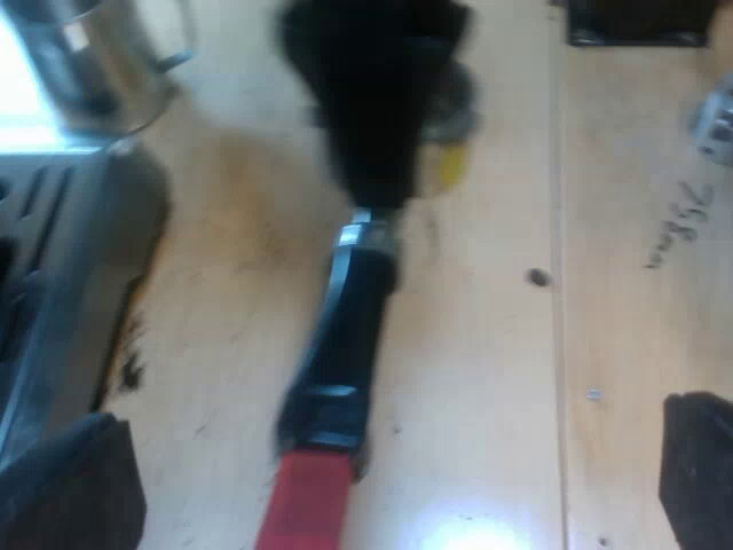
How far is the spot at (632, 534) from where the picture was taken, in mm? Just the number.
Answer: 320
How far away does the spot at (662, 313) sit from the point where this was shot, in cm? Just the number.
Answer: 37.3
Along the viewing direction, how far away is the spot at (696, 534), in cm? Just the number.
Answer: 10.8
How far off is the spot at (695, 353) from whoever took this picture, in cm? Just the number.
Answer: 36.0
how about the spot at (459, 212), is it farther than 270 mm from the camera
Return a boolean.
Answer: True
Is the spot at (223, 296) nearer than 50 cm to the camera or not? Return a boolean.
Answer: True
